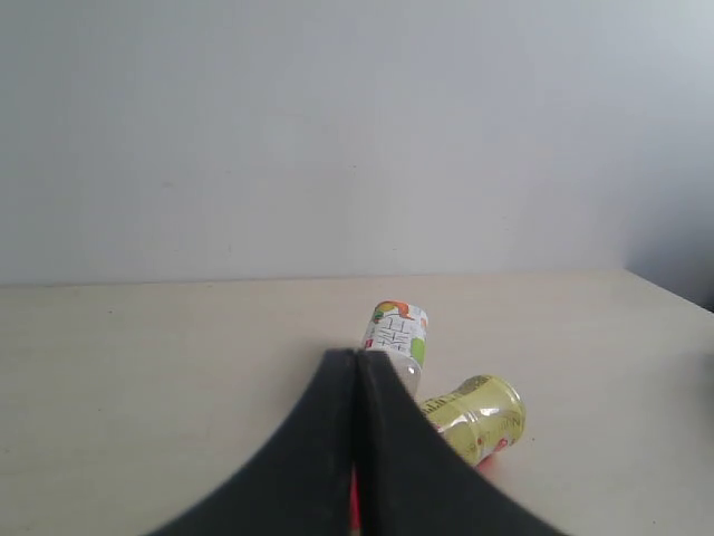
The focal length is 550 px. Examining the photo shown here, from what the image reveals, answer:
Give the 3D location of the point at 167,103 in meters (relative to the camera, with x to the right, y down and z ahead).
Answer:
(-0.198, -0.148, 0.585)

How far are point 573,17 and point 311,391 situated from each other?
80.9 centimetres

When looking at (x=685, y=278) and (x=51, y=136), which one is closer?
(x=51, y=136)

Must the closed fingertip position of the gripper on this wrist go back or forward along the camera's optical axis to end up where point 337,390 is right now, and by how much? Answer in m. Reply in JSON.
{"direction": "back", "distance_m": 0.024}

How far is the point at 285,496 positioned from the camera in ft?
0.216

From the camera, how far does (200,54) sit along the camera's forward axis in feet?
1.895

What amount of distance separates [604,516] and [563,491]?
0.106 feet

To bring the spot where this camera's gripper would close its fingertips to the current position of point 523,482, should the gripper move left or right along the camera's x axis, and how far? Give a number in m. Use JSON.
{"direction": "right", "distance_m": 0.135}

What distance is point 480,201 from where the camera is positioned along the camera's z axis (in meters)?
0.832

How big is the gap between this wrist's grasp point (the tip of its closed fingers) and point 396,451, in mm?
42

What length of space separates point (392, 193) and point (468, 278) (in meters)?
0.208

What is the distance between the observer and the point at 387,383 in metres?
0.099

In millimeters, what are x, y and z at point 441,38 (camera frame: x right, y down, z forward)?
(108, -256, 690)

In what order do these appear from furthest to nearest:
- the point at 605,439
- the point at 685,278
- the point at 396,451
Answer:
the point at 685,278
the point at 605,439
the point at 396,451

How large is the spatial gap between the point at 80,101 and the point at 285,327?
312 mm

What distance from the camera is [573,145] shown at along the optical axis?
86.7 centimetres

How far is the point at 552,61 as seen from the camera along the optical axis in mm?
780

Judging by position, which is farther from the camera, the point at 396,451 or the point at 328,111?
the point at 328,111

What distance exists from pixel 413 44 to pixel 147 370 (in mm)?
476

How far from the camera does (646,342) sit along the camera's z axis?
0.757m

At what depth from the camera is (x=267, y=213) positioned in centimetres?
68.8

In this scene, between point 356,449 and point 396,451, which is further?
point 356,449

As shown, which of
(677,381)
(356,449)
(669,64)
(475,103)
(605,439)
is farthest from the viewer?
(669,64)

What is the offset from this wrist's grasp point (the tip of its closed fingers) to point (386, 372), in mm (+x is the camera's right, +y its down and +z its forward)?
(4, -7, -16)

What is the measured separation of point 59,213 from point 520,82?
0.605 m

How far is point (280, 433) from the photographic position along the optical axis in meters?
0.082

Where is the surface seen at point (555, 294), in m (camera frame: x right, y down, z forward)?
(0.316, 0.080, 0.872)
